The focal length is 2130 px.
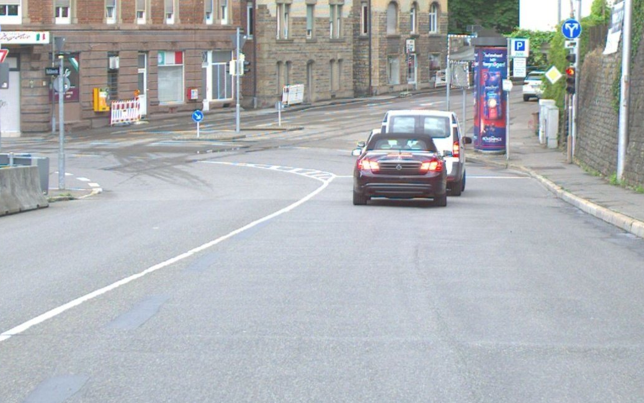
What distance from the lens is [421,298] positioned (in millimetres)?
18287

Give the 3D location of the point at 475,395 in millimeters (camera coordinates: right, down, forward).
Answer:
(866, 1086, 12027)

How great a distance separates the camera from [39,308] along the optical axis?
17.0 metres

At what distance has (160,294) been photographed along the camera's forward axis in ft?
59.7

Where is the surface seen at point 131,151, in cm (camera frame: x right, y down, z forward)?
(-617, -161, 6895)

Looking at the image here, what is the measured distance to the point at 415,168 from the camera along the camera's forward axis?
3973 centimetres

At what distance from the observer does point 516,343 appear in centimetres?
1505

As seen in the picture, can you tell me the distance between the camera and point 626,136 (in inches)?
2206

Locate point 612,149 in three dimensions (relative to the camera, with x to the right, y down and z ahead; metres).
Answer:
(8.04, -1.43, 58.93)

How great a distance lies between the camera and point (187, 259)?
22.7 meters

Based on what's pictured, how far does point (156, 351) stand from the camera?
14.1 meters

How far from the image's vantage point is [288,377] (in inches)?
495
